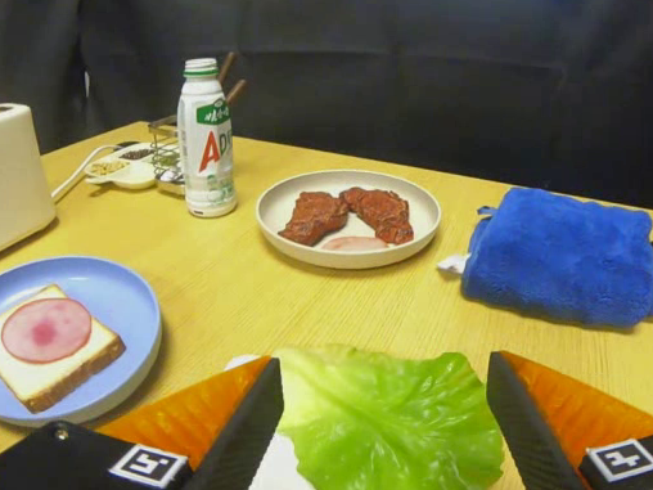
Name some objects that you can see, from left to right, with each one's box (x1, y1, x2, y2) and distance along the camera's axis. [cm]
- white bottle: [176, 58, 237, 217]; 42.7 cm
- white plate: [256, 170, 441, 269]; 48.6 cm
- brown meat piece: [280, 192, 350, 247]; 46.1 cm
- brown meat piece: [339, 188, 414, 244]; 47.9 cm

